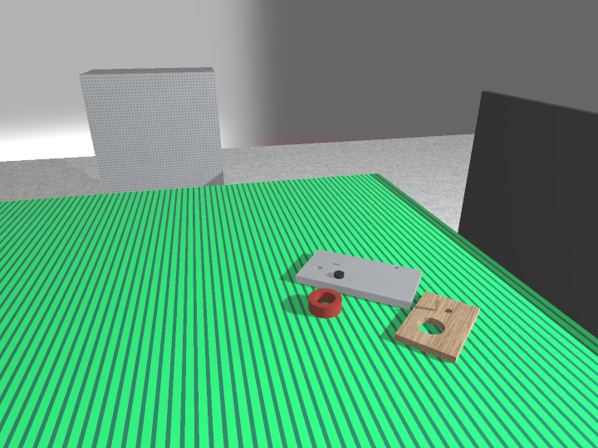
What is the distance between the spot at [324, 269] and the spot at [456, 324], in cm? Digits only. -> 23.0
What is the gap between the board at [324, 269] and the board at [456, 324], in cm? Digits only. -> 0.7
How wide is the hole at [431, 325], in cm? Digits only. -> 3.7
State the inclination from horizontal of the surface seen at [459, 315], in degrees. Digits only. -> 0
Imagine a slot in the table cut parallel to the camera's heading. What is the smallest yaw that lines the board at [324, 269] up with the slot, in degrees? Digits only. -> 66
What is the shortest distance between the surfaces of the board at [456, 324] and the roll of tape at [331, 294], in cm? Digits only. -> 9.1
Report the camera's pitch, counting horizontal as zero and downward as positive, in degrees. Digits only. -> 25
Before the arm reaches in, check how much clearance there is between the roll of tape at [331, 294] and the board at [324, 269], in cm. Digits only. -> 2.3
